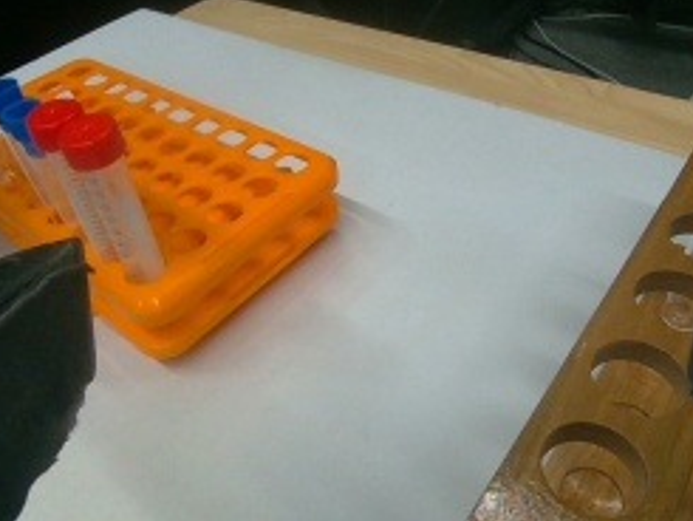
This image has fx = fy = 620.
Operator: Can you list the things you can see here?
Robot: I can see an orange rack, clear tubes with red and blue caps, a wooden rack with round holes, and a dark gripper part at the left edge.
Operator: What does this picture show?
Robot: It shows an orange rack holding capped plastic tubes on a white surface, with part of a brown wooden rack at the right.
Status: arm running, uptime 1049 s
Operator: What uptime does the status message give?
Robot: The uptime is 1049 s.
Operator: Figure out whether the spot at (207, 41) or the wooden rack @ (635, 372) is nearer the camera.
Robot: The wooden rack @ (635, 372)
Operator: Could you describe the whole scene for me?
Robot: A white sheet covers most of a light wooden table, and an orange rack with a few capped tubes sits on it at the left. A brown wooden rack with round holes comes in from the right edge. A dark piece, likely part of the gripper, pokes in at the left, and the background beyond the table is dark.
